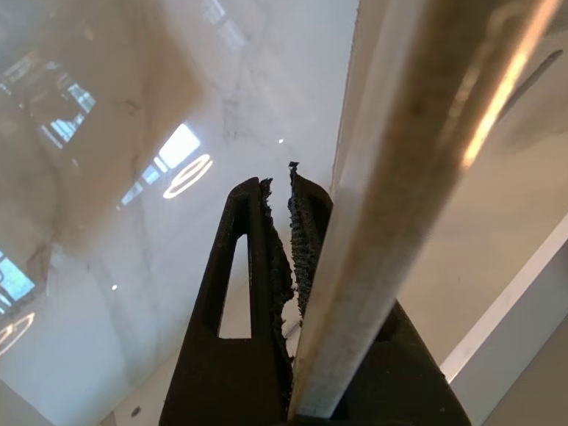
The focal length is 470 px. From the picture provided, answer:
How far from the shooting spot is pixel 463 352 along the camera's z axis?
22.5 centimetres

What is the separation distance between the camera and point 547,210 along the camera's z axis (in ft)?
0.877

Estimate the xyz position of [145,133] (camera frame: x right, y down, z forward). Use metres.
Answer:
(-0.103, -0.059, 0.342)

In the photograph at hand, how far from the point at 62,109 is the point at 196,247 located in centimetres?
14.0

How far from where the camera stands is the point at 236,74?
0.369 m

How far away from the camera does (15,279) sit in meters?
0.311

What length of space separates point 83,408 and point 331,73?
1.080ft

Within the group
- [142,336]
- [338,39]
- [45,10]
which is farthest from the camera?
[338,39]

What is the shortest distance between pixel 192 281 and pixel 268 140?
12.9 centimetres

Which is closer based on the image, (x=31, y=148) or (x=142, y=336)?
(x=31, y=148)

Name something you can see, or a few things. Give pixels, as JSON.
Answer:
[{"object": "board", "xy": [403, 166]}]

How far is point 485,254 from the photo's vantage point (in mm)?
266

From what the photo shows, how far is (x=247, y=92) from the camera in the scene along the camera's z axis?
1.229ft

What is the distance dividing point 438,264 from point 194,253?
0.179 meters

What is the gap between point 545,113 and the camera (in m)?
0.347

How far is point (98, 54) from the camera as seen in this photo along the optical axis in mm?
322

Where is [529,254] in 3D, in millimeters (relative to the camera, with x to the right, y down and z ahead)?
(121, 21, 248)

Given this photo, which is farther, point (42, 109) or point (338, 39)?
point (338, 39)
